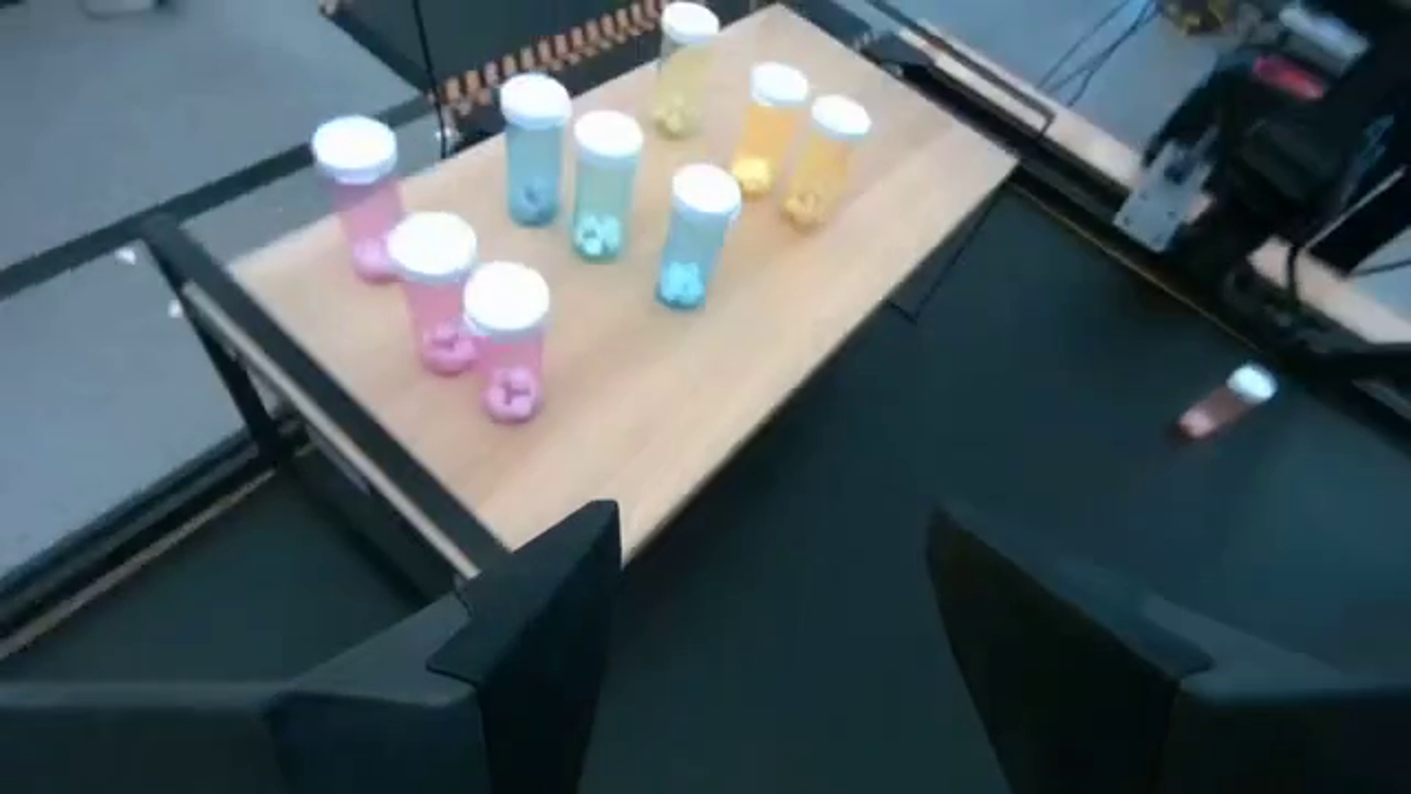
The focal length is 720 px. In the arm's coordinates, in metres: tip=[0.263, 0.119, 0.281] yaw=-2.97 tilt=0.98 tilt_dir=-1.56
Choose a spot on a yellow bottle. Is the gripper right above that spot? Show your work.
Yellow bottle: pixel (777, 80)
Where the gripper would land: (602, 779)
Gap right in the image ≈ 0.037 m
Gap up in the image ≈ 0.262 m
Image right, in the arm's axes = (cos(yaw), sin(yaw)) = (cos(-2.97), sin(-2.97)) = (-0.985, -0.171)
Image up, in the arm's axes = (-sin(yaw), cos(yaw)) = (0.171, -0.985)
Move = gap right · image right + gap up · image up = 0.037 · (-0.985, -0.171) + 0.262 · (0.171, -0.985) = (0.008, -0.264) m
Target = tip + move = (0.263, 0.119) + (0.008, -0.264) = (0.271, -0.145) m
Length of the move = √(0.008² + (-0.264)²) = 0.264 m
Lined up (within 0.02 m)? 0.264 ≥ 0.02, so no
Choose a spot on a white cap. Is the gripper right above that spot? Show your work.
White cap: pixel (356, 142)
Where the gripper would land: (602, 779)
Gap right in the image ≈ -0.119 m
Gap up in the image ≈ 0.168 m
Image right, in the arm's axes = (cos(yaw), sin(yaw)) = (cos(-2.97), sin(-2.97)) = (-0.985, -0.171)
Image up, in the arm's axes = (-sin(yaw), cos(yaw)) = (0.171, -0.985)
Move = gap right · image right + gap up · image up = -0.119 · (-0.985, -0.171) + 0.168 · (0.171, -0.985) = (0.146, -0.145) m
Target = tip + move = (0.263, 0.119) + (0.146, -0.145) = (0.409, -0.026) m
Length of the move = √(0.146² + (-0.145)²) = 0.206 m
Lined up (within 0.02 m)? 0.206 ≥ 0.02, so no
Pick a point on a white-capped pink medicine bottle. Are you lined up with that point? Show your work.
White-capped pink medicine bottle: pixel (433, 239)
Where the gripper would land: (602, 779)
Gap right in the image ≈ -0.086 m
Gap up in the image ≈ 0.131 m
Image right, in the arm's axes = (cos(yaw), sin(yaw)) = (cos(-2.97), sin(-2.97)) = (-0.985, -0.171)
Image up, in the arm's axes = (-sin(yaw), cos(yaw)) = (0.171, -0.985)
Move = gap right · image right + gap up · image up = -0.086 · (-0.985, -0.171) + 0.131 · (0.171, -0.985) = (0.107, -0.114) m
Target = tip + move = (0.263, 0.119) + (0.107, -0.114) = (0.370, 0.005) m
Length of the move = √(0.107² + (-0.114)²) = 0.156 m
Lined up (within 0.02 m)? 0.156 ≥ 0.02, so no
